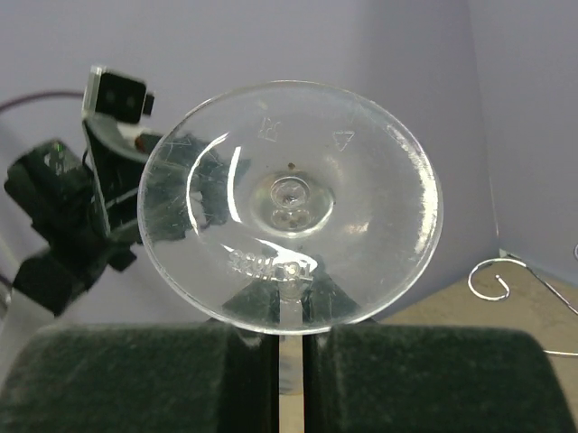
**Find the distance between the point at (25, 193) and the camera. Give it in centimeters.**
31.9 cm

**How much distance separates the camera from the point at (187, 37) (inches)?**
24.6 in

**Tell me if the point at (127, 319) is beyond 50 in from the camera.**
no

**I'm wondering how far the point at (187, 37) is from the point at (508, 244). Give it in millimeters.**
882 mm

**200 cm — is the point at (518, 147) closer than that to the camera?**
yes

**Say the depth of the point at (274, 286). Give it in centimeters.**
7.3 cm

